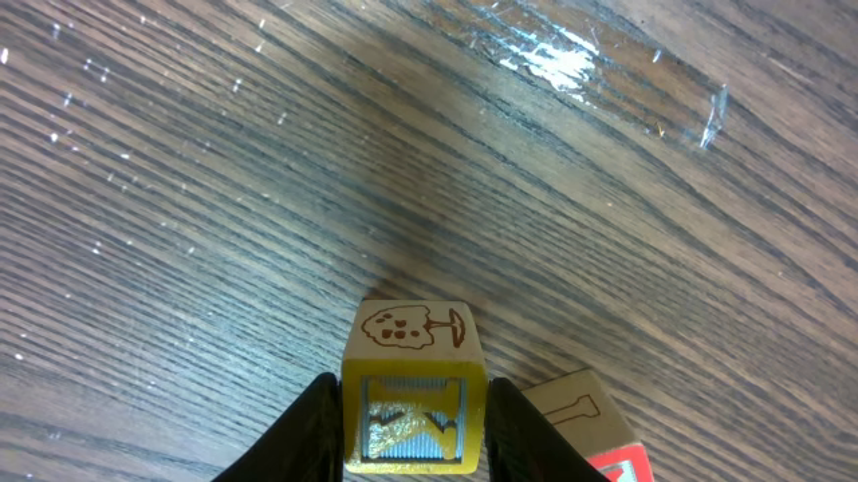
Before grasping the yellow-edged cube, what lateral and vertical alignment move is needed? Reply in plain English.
To point right at the yellow-edged cube, I need to shift 0.002 m to the left and 0.008 m up.
